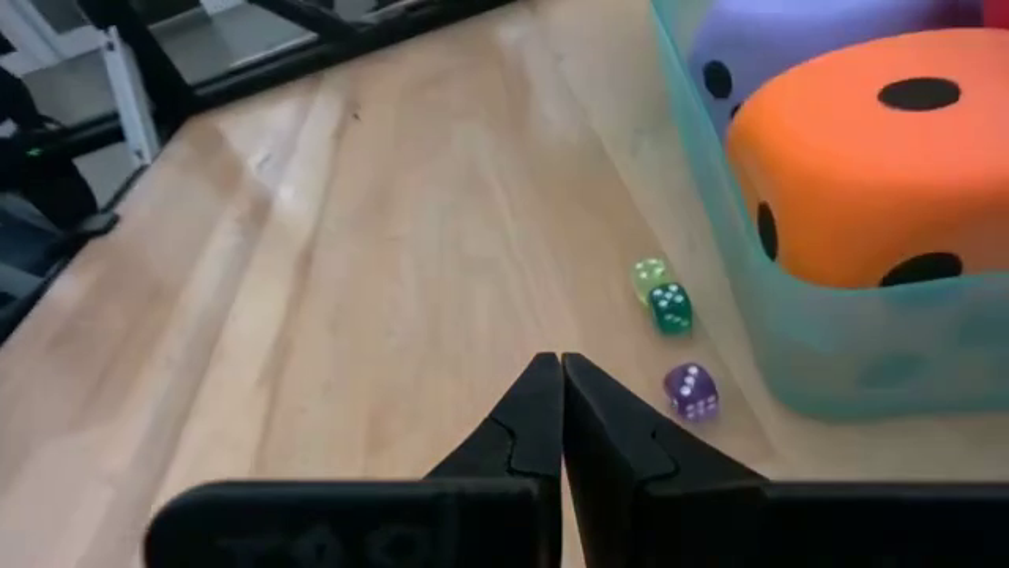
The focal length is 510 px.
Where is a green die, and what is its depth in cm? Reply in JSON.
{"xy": [670, 306], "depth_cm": 19.8}
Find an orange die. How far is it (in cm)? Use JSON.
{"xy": [867, 144], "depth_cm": 12.7}
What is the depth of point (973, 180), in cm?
11.2
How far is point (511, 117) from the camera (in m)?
0.373
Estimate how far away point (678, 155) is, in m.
0.286
